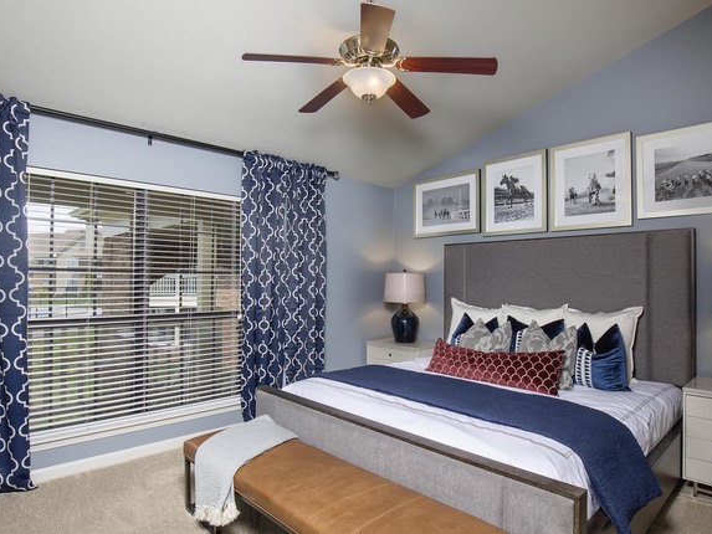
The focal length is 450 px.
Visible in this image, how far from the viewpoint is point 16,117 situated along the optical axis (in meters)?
2.69

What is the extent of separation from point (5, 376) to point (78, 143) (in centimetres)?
154

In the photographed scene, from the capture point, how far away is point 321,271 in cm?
429

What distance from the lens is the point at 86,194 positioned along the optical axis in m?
3.03

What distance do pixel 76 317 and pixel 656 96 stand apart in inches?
172

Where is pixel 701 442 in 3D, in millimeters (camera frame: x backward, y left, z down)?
(-2626, -2026, 1031)

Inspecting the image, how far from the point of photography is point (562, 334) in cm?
303

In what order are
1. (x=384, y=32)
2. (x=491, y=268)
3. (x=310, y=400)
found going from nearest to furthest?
(x=384, y=32)
(x=310, y=400)
(x=491, y=268)

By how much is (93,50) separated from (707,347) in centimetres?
426

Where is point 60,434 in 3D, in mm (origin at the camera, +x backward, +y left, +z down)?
(-2881, 1923, 1086)

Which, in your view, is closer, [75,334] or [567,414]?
[567,414]

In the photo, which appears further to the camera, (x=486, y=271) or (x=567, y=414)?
(x=486, y=271)

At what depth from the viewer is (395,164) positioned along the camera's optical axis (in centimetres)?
451

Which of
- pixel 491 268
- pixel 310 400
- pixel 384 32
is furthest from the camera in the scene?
pixel 491 268

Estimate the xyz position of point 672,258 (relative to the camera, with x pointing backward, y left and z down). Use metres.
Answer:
(-3.08, -2.18, -0.06)

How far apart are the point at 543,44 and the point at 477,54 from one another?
0.47 meters

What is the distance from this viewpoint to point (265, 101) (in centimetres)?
324

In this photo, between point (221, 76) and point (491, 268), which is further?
point (491, 268)

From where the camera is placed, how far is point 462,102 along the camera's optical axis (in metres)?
3.62

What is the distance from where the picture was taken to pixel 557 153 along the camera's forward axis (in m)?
3.70

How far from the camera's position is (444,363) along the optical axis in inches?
121

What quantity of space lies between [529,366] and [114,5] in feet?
9.96

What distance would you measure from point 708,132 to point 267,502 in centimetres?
351
